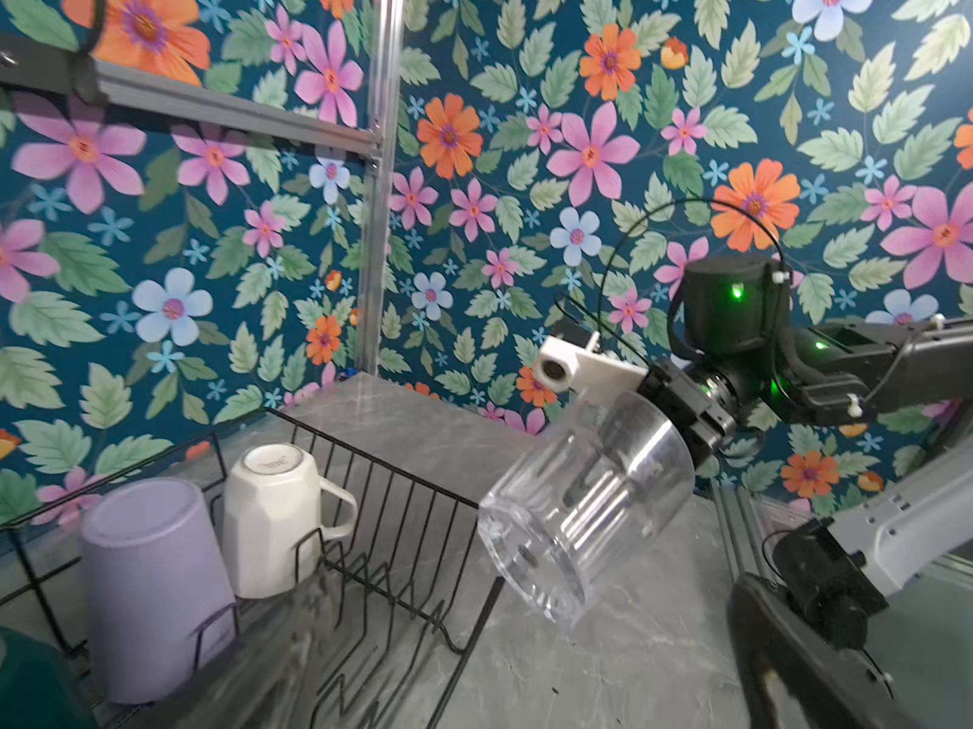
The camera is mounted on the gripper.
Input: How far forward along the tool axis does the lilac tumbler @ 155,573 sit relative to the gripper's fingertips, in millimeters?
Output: 123 millimeters in the pointing direction.
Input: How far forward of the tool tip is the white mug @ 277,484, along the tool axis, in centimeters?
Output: Around 21.0 centimeters to go.
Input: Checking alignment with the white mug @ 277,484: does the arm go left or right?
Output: Pretty sure it's left.
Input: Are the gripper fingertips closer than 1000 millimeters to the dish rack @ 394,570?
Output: Yes
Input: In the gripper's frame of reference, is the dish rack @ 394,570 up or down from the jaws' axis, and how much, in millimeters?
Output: The up/down move of the end effector in its own frame that lines it up with the dish rack @ 394,570 is 304 millimeters down.
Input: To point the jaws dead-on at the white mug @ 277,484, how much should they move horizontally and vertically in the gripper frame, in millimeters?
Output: Aligning the claw with the white mug @ 277,484 in the end effector's frame takes 211 millimeters left and 149 millimeters down.
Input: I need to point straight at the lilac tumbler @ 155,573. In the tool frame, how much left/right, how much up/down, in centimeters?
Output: The sideways and vertical offset from the gripper's axis to the lilac tumbler @ 155,573 is 24.1 centimeters left and 14.1 centimeters down.
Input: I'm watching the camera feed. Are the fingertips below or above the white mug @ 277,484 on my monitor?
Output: The fingertips appear below the white mug @ 277,484 in the image.
